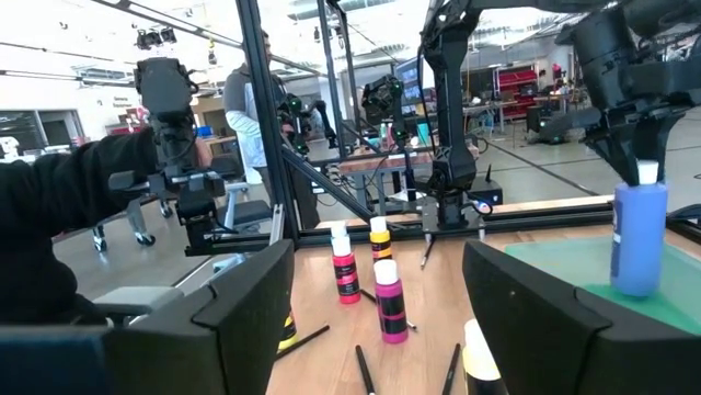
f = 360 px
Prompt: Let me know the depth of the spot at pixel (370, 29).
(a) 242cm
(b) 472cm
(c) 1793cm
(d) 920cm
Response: (b) 472cm

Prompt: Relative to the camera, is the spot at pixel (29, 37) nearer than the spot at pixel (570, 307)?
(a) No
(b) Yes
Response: (a) No

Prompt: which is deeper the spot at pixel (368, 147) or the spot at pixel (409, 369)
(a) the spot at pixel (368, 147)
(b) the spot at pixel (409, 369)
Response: (a) the spot at pixel (368, 147)

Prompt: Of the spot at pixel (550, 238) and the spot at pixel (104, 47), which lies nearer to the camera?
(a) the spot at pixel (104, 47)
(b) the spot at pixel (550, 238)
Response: (b) the spot at pixel (550, 238)

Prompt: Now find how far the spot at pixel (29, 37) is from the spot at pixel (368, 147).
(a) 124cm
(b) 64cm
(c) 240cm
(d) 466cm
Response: (d) 466cm

